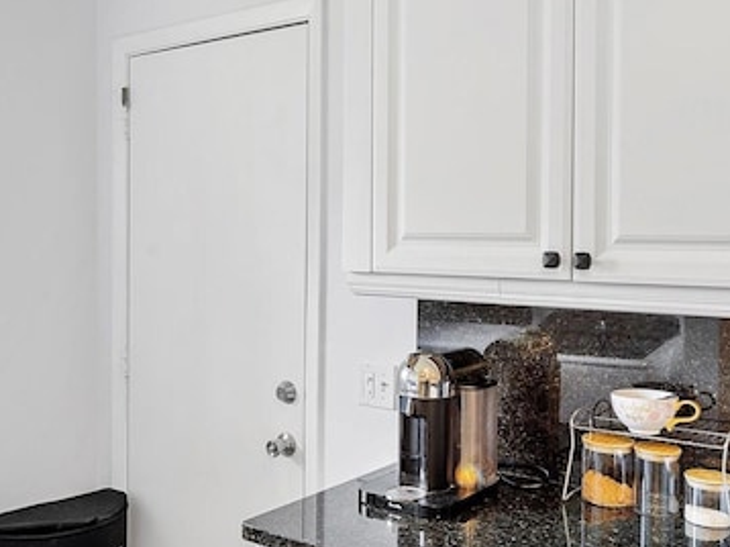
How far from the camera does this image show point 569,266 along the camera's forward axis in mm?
1576

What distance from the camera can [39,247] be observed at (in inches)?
106

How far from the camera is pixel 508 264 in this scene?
164 centimetres

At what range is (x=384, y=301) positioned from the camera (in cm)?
219

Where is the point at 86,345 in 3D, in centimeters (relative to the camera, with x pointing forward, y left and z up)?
(284, 97, -25)

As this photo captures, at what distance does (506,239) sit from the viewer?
1.64m

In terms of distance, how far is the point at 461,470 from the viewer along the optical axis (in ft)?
5.87

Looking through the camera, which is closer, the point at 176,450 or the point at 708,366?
the point at 708,366

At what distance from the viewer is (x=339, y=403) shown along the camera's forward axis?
7.50 feet

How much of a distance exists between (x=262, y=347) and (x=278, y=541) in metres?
0.92

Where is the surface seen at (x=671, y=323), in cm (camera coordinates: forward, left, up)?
(176, -63, -10)

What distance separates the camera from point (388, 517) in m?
1.68

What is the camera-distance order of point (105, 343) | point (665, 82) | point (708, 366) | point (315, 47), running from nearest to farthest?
point (665, 82)
point (708, 366)
point (315, 47)
point (105, 343)

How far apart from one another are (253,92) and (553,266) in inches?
47.2

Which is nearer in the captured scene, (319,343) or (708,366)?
(708,366)

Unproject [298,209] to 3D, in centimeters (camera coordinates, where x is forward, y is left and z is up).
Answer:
(234, 19, 18)

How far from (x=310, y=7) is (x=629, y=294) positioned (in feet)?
4.07

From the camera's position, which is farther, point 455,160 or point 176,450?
point 176,450

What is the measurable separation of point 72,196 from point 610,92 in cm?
192

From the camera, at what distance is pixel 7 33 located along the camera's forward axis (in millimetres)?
2554

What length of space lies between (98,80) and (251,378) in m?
1.21

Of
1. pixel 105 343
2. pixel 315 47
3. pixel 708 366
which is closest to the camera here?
pixel 708 366

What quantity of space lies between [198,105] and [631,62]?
4.80 feet
